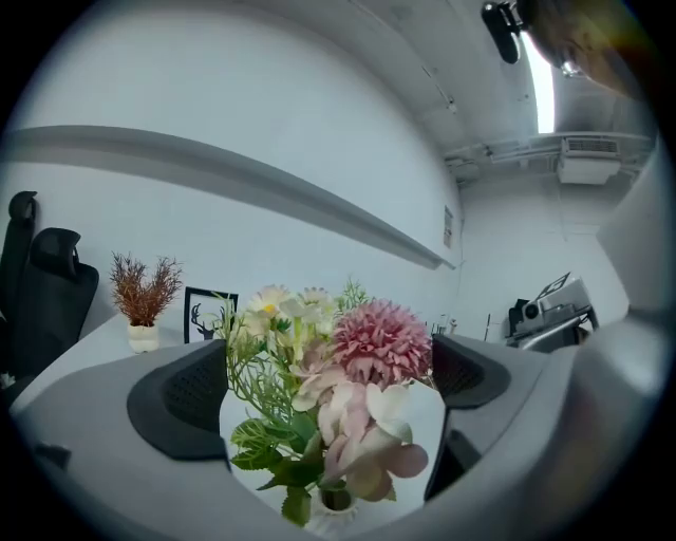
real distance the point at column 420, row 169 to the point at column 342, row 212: 1.1 m
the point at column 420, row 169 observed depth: 1.4 m
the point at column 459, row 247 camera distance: 2.2 m
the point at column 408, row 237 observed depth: 1.3 m
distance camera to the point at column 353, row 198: 0.9 m
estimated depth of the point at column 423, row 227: 1.4 m
